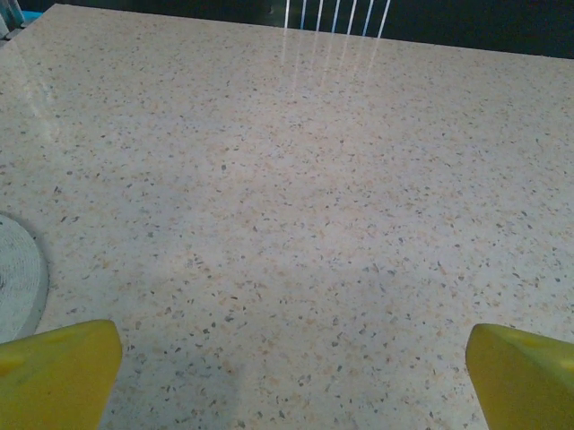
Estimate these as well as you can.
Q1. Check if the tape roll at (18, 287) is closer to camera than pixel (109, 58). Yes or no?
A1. Yes

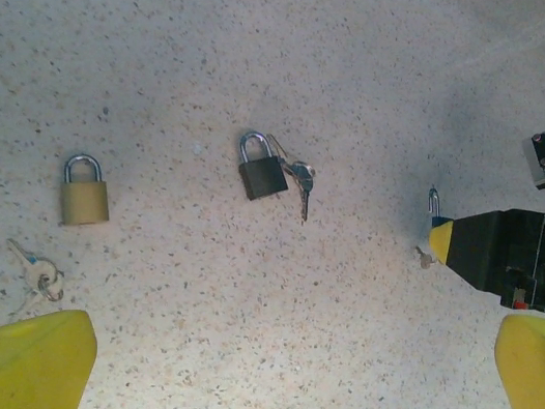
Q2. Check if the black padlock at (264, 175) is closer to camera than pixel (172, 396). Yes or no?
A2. No

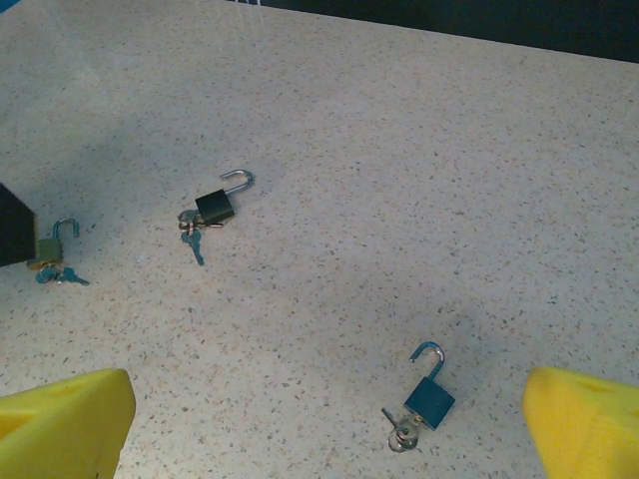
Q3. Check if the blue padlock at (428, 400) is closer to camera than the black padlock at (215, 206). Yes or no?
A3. Yes

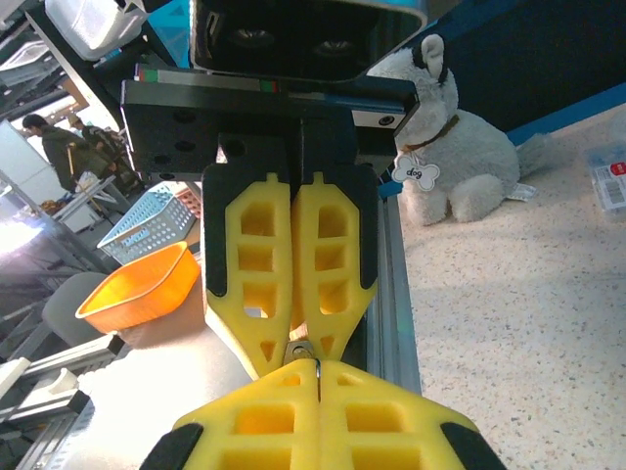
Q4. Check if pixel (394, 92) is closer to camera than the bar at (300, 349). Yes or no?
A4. No

